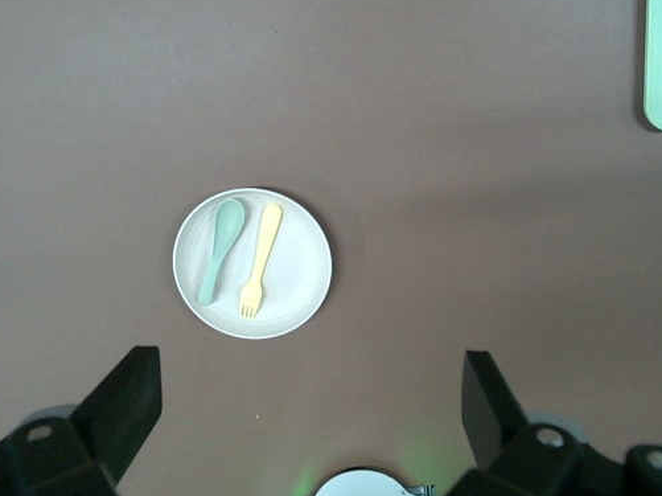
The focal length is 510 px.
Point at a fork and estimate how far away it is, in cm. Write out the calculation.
Position in the image: (271, 214)
Opposite edges: (245, 316), (273, 204)
Span in pixels = √((273 - 245)² + (316 - 204)²) = 115 px
Physical span ≈ 15.3 cm
Depth = focal length × physical span / span in pixels = 510 × 15.3 / 115 = 67.9 cm
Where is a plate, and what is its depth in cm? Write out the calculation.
Position in the image: (297, 273)
Opposite edges: (173, 263), (331, 263)
Span in pixels = 331 - 173 = 158 px
Physical span ≈ 19.9 cm
Depth = focal length × physical span / span in pixels = 510 × 19.9 / 158 = 64.2 cm
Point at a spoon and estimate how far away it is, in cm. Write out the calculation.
Position in the image: (230, 210)
Opposite edges: (211, 303), (233, 200)
Span in pixels = √((233 - 211)² + (303 - 200)²) = 105 px
Physical span ≈ 14.1 cm
Depth = focal length × physical span / span in pixels = 510 × 14.1 / 105 = 68.5 cm
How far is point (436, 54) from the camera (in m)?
0.609
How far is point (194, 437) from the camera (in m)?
0.715
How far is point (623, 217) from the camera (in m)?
0.648
